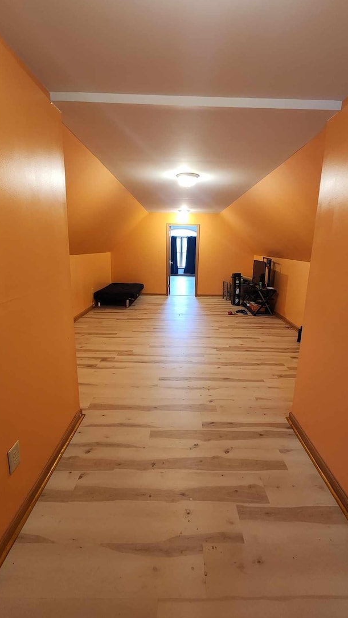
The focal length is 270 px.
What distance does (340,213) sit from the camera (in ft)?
5.30

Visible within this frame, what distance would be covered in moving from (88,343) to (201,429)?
8.04 ft

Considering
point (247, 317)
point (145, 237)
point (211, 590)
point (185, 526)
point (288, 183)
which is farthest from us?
point (145, 237)

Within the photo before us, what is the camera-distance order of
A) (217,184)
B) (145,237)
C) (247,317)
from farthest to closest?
1. (145,237)
2. (247,317)
3. (217,184)

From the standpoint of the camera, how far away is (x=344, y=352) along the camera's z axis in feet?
5.10

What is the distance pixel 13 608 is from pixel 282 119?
2.96 m

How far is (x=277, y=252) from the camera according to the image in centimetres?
563

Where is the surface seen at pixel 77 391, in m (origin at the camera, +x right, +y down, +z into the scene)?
(-0.82, 0.70, 2.29)

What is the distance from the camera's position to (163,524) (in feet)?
4.76

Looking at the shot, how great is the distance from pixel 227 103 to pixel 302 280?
12.0 ft

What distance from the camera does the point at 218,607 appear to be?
1.14m

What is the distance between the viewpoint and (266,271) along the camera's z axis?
19.4 feet

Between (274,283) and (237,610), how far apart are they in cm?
553

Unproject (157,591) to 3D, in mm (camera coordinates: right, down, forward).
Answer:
(-71, 1225, 1180)

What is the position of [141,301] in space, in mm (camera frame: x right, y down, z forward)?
(-859, -215, 7092)

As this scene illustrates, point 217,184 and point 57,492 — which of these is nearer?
point 57,492

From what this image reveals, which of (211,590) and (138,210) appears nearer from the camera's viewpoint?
(211,590)

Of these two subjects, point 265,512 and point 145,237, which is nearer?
point 265,512

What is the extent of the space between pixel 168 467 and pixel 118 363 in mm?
1746

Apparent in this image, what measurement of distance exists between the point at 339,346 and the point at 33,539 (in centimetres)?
196

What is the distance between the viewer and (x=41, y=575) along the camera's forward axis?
1.23 m

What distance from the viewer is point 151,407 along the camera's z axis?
2450 mm

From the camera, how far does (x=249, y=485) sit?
1.69 metres
